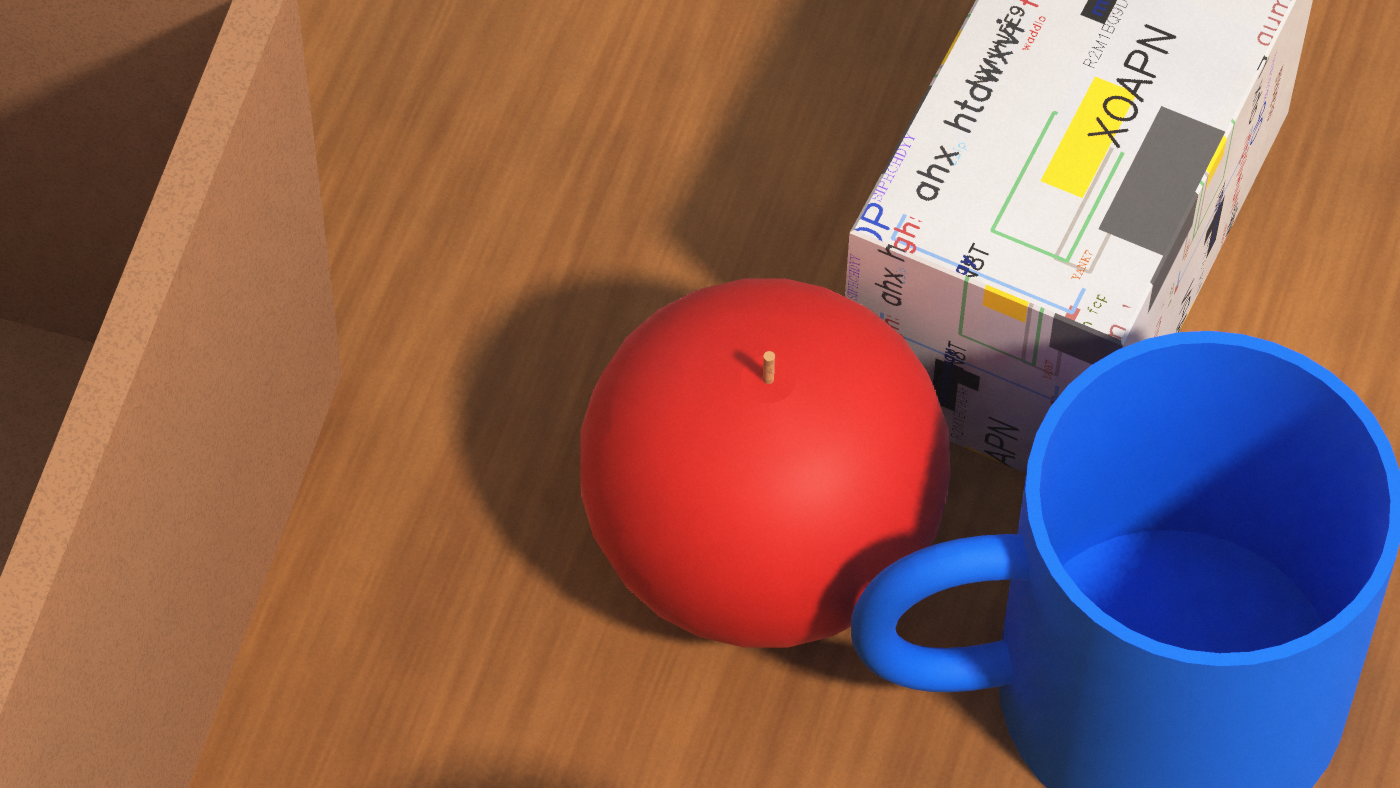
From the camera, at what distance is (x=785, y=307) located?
1045mm

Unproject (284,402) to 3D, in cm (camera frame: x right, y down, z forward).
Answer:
(-9.4, 0.2, 106.5)

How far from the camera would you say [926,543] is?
1055 mm

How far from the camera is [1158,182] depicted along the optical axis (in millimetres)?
1058

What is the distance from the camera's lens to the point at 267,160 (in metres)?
0.99

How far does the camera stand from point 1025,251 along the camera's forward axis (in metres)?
1.05

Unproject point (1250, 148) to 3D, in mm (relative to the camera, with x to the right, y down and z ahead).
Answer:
(130, -58, 1114)

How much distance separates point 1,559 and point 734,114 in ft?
0.69

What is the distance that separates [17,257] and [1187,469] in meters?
0.28

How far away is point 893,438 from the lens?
1.03 meters

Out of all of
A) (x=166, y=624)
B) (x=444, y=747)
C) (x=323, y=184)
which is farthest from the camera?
(x=323, y=184)

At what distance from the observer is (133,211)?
3.471 feet

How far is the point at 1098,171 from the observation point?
1.06m

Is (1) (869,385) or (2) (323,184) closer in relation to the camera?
(1) (869,385)

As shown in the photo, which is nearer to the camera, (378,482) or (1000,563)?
(1000,563)

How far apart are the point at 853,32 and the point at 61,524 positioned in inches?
12.86

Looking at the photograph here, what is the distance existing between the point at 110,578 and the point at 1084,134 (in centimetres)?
25.6

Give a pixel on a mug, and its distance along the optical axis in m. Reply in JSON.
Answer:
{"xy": [1180, 550], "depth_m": 1.094}
